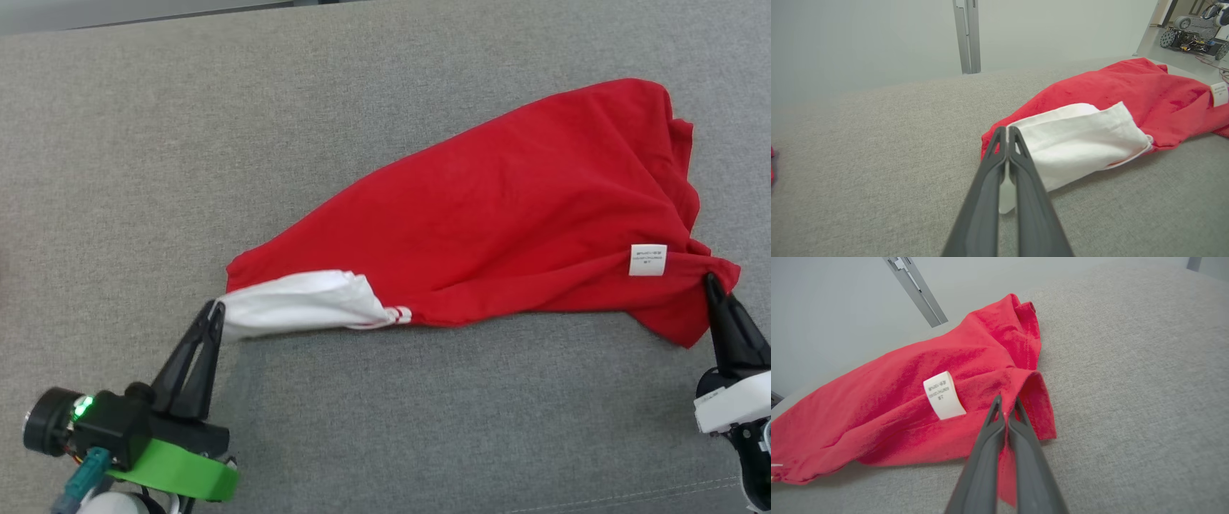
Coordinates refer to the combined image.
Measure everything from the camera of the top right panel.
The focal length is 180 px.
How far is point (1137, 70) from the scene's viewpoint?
1.082 ft

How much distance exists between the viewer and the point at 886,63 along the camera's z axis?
23.04 inches

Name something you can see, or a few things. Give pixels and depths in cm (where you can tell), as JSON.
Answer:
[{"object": "wheeled machine", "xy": [1193, 28]}, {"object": "metal post", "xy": [967, 35], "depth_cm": 63.0}]

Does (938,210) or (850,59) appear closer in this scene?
(938,210)

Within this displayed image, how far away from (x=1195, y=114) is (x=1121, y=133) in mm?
177

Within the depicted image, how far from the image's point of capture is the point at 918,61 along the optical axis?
2.025 feet

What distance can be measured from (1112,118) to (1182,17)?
2944 millimetres

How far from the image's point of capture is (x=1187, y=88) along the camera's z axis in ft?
0.884

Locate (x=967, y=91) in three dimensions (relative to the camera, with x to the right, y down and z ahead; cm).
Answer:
(-5.9, -5.7, 31.6)

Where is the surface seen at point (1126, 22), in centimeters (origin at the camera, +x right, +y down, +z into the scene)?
(63.6, -50.5, 84.6)

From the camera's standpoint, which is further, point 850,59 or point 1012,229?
point 850,59

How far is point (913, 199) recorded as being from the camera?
0.159 m

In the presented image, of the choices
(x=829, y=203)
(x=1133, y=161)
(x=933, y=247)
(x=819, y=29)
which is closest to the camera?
(x=933, y=247)

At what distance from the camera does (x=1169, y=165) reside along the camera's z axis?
0.642 ft

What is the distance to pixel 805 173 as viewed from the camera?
0.177 metres

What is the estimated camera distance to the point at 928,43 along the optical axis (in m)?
0.596

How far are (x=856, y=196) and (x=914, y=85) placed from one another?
23.6cm

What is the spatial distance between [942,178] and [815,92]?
68.7 centimetres
